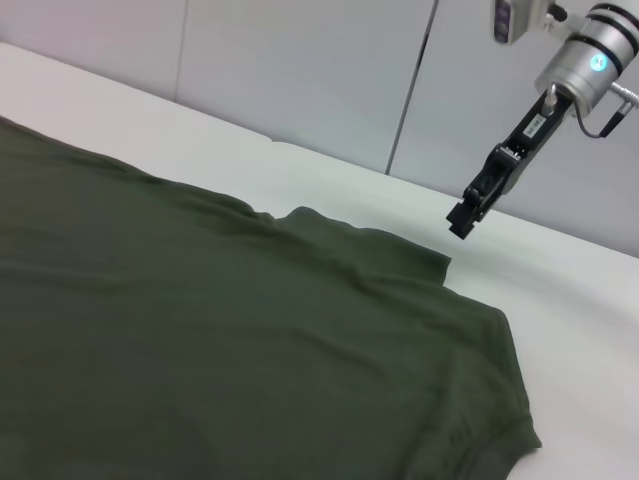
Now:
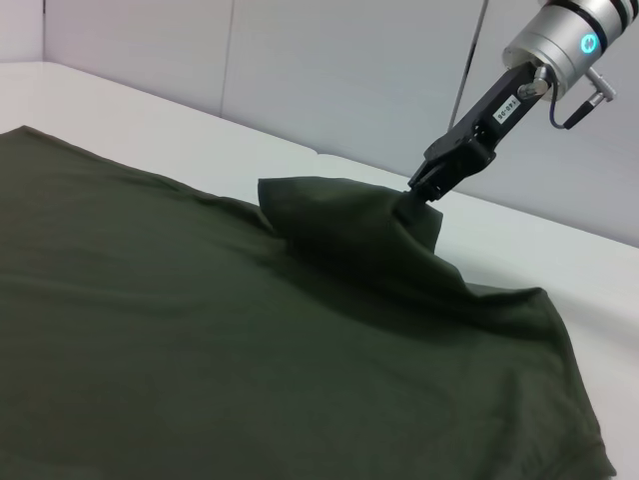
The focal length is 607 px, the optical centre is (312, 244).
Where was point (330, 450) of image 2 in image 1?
[264, 421]
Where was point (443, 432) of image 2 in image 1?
[377, 405]
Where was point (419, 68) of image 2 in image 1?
[373, 58]
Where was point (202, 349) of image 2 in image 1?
[140, 325]
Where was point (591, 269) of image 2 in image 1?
[532, 257]
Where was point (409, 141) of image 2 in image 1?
[363, 131]
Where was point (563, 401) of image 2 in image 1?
[495, 378]
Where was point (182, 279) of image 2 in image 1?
[124, 257]
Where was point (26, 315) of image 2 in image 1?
out of view
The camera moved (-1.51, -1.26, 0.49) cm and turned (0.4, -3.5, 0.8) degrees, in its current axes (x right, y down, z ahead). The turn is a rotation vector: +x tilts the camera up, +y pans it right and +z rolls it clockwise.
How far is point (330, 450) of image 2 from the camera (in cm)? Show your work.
In image 1: (264, 421)
Lens distortion: small
With the camera's turn undone = (264, 421) rotated by (-0.4, 3.5, -0.8) degrees = (304, 425)
Disparity in x = 304 - 330 = -26 px
Pixels from centre = 304 - 312 = -8 px
Depth = (focal length × move right - pixels from centre × move ahead) / disparity = (607 × (-1.51) - (-8) × 0.49) / (-26) = (-916.57 - (-3.92)) / (-26) = -912.65 / (-26) = 35.1 cm
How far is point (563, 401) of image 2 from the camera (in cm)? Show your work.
In image 1: (495, 378)
Lens distortion: small
With the camera's turn undone = (495, 378) rotated by (-0.4, 3.5, -0.8) degrees = (539, 382)
Disparity in x = 539 - 563 = -24 px
Pixels from centre = 539 - 312 = 227 px
Depth = (focal length × move right - pixels from centre × move ahead) / disparity = (607 × (-1.51) - 227 × 0.49) / (-24) = (-916.57 - 111.23) / (-24) = -1027.8 / (-24) = 42.8 cm
